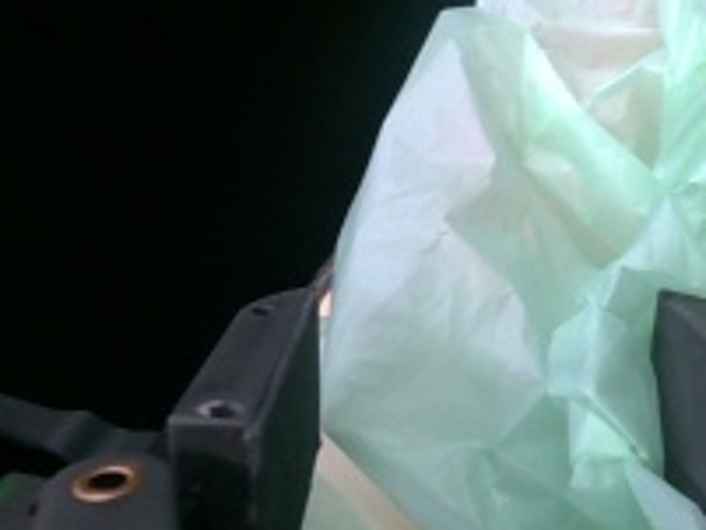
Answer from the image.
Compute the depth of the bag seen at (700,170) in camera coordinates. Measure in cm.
Approximately 9.8 cm.
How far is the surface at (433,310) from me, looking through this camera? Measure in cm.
11.2 cm, roughly.
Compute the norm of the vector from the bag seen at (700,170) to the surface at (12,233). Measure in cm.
Estimated: 82.5 cm.
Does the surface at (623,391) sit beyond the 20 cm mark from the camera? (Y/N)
N.
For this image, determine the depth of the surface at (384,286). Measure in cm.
Its depth is about 11.9 cm.
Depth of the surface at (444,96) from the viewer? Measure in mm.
It's 142 mm away.
